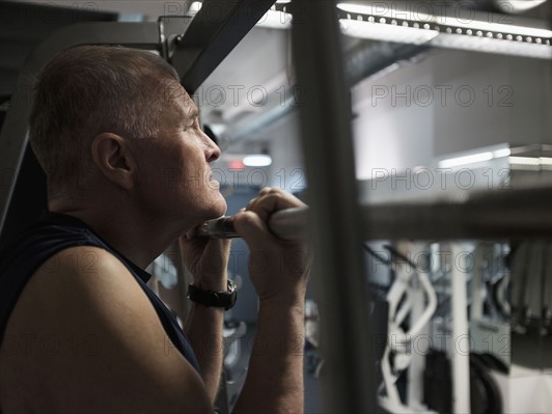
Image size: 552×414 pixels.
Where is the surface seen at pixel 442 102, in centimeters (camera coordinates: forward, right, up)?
(672, 208, 131)

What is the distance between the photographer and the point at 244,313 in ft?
14.4

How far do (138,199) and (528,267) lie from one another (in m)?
3.56

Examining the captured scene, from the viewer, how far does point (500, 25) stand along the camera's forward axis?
1.36 m

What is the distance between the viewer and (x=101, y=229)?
89cm

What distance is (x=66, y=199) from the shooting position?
0.88 metres

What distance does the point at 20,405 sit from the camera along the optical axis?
26.1 inches

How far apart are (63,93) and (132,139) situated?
13cm

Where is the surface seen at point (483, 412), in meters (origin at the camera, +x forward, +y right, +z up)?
(3.75, 1.44, -1.43)

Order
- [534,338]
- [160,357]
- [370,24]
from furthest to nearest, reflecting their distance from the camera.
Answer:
[534,338] > [370,24] > [160,357]

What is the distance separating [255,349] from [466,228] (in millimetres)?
472

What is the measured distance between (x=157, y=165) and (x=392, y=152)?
21.4 feet

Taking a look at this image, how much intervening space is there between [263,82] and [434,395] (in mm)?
3645

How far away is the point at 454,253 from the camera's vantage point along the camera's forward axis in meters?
4.39

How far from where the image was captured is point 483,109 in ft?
20.1

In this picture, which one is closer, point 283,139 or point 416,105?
point 416,105

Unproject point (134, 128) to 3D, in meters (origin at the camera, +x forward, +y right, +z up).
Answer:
(0.87, -0.23, 0.13)

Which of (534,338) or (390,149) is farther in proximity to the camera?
(390,149)

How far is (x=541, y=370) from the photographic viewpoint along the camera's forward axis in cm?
377

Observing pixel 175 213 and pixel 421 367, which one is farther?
pixel 421 367

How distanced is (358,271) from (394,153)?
6863 millimetres

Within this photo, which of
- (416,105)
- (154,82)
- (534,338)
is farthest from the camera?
(416,105)

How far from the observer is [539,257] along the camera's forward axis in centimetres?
372
